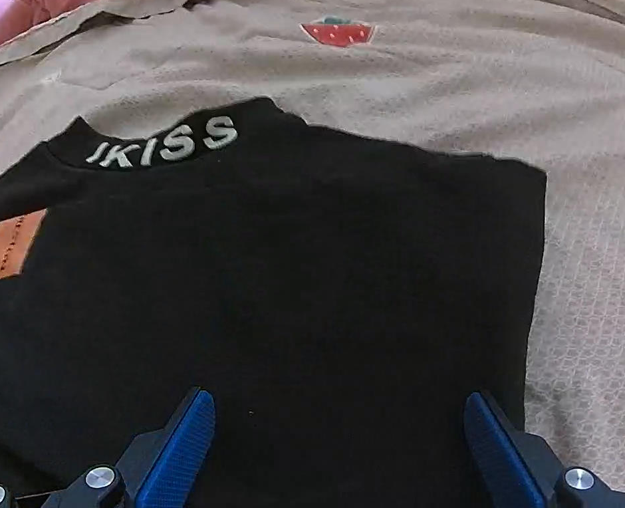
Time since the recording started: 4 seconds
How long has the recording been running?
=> 4 seconds
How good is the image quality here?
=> The picture is a little soft and grainy, but the main things are still easy to make out.
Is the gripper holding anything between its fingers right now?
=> No, its two fingers are open and don't appear to be gripping anything.
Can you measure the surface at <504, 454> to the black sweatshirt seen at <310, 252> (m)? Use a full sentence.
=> Between the surface at <504, 454> and the black sweatshirt seen at <310, 252>, the distance is 0.10 m.
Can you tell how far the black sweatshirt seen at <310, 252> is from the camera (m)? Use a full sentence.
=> The black sweatshirt seen at <310, 252> has a depth from the camera of 0.15 m.
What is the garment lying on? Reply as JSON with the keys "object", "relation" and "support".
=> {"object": "black garment", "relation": "on", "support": "light greyish fabric"}
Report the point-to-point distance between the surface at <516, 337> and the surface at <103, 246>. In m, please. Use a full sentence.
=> The real-world distance between the surface at <516, 337> and the surface at <103, 246> is approximately 0.17 m.
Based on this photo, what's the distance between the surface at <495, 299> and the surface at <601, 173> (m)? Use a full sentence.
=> Going straight from the surface at <495, 299> to the surface at <601, 173> covers 0.11 m.
